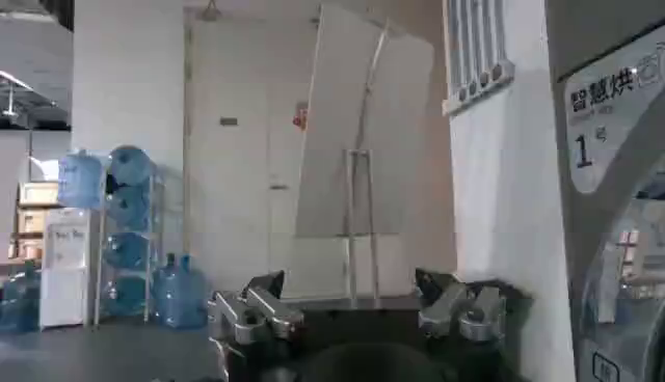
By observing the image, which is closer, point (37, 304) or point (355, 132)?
point (355, 132)

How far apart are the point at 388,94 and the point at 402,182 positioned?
41.6 cm

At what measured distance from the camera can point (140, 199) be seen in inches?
104.26

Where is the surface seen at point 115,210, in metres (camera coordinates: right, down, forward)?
(-1.620, 0.090, 2.506)

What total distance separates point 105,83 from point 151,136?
587mm

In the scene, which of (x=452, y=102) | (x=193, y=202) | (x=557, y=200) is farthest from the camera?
(x=193, y=202)

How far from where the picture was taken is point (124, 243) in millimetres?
2527

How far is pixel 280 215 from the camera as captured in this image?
3210 millimetres

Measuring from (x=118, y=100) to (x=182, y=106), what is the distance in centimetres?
51.1

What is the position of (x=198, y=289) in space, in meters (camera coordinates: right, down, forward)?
(-1.002, 0.665, 2.499)

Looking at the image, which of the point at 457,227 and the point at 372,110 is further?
the point at 457,227

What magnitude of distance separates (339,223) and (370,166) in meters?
0.293

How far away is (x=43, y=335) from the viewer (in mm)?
2195

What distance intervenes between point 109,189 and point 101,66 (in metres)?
1.165

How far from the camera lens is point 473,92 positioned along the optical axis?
1.823m

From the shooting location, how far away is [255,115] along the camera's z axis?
3280 millimetres

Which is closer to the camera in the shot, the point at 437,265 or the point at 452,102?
the point at 452,102

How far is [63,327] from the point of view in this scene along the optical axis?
235.8 cm

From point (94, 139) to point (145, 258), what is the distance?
1133mm

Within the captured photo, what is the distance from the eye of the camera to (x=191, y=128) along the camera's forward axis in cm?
311.1

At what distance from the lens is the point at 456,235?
210.0 centimetres

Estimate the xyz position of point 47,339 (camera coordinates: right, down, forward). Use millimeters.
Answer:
(-1786, 877, 2104)

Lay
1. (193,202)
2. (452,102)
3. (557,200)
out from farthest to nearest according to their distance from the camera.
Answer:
(193,202), (452,102), (557,200)
